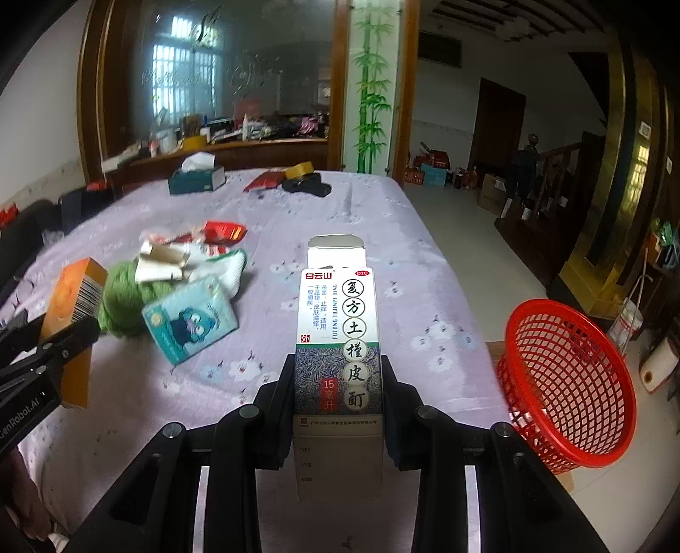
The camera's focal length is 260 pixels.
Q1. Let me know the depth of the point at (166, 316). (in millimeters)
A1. Roughly 181 millimeters.

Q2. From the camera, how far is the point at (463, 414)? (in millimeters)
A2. It's about 161 millimeters away.

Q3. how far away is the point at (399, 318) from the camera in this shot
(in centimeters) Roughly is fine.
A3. Maybe 25 centimeters.

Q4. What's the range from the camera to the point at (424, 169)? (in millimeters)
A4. About 3582 millimeters from the camera.

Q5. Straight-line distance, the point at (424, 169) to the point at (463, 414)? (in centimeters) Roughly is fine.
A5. I'd say 419 centimeters.

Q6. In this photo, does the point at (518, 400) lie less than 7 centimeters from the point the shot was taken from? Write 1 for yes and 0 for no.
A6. 0

